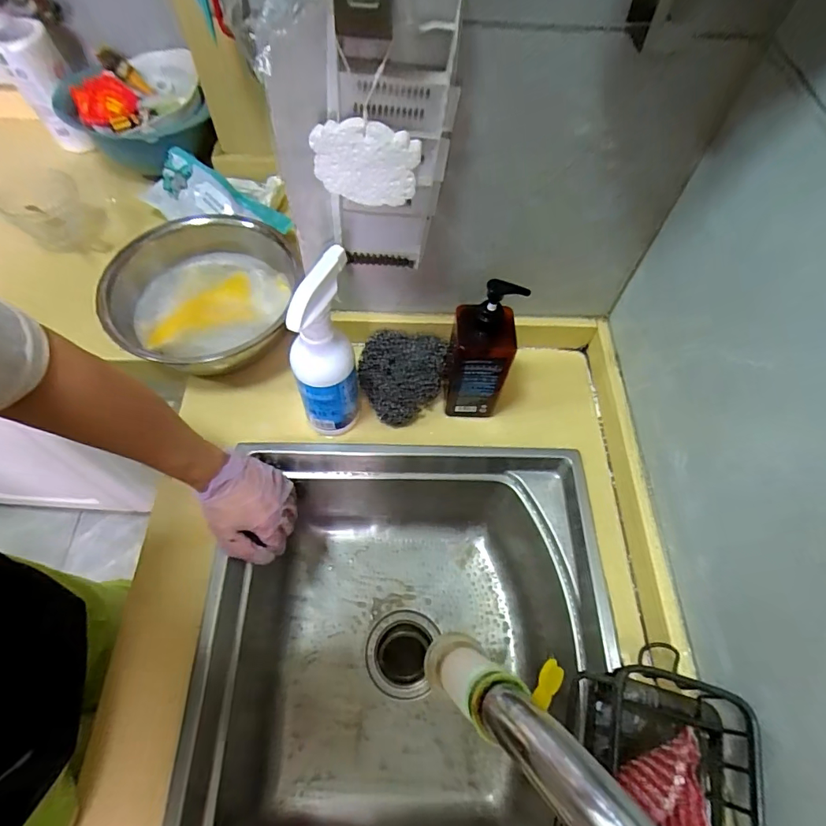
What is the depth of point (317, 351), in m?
0.489
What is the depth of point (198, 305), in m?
0.587
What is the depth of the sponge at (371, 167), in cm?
40.9
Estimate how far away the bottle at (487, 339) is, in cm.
55.1
